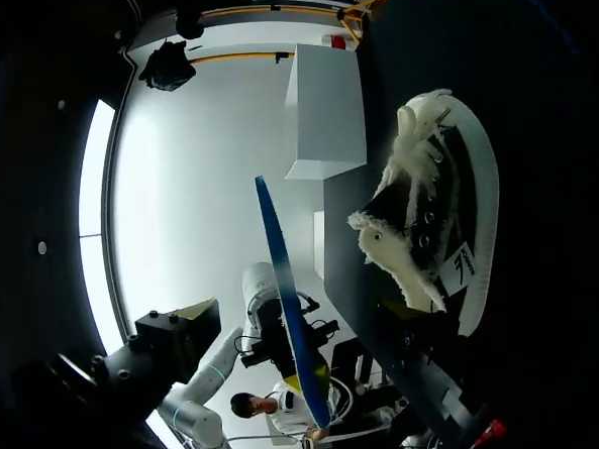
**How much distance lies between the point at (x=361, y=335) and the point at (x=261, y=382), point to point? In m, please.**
Measured point to point, the point at (x=361, y=335) and the point at (x=261, y=382) are 1.75 meters apart.

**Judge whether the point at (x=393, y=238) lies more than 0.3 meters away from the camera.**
no

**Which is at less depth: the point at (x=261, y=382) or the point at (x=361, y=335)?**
From the camera's viewpoint, the closer of the point at (x=261, y=382) and the point at (x=361, y=335) is the point at (x=361, y=335).

